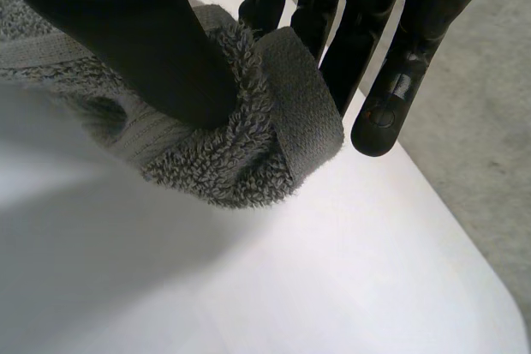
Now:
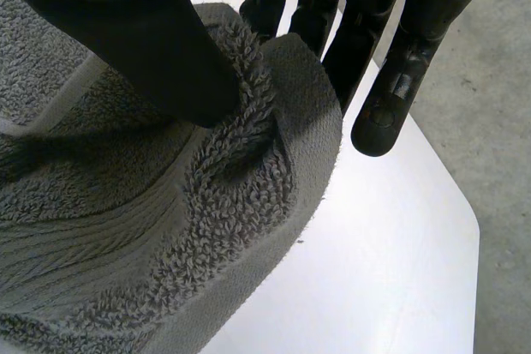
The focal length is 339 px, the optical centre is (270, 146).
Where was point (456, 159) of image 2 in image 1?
[488, 241]
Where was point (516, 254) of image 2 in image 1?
out of view
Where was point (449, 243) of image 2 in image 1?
[502, 342]
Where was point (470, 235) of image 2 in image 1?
[516, 327]
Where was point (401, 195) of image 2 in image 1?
[450, 291]
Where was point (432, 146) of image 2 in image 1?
[462, 226]
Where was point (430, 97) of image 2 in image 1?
[457, 178]
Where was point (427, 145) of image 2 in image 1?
[458, 226]
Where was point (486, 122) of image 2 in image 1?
[517, 204]
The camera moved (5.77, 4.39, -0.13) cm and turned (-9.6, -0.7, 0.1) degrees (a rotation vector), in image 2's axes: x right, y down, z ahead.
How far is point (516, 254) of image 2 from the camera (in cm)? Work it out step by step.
In image 1: out of view, so can't triangulate
Depth ≈ 62.5 cm
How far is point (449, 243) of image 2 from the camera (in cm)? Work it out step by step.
In image 1: (502, 342)
Lens distortion: small
Without the rotation = (502, 342) rotated by (9.6, 0.7, -0.1) degrees = (490, 273)
Disparity in x = 490 - 449 = 41 px
Pixels from centre = 490 - 270 = 220 px
Depth = (focal length · move right - pixels from centre · move ahead) / disparity = (339 · 5.77 - 220 · (-0.13)) / 41 = (1956.03 - (-28.6)) / 41 = 1984.63 / 41 = 48.4 cm
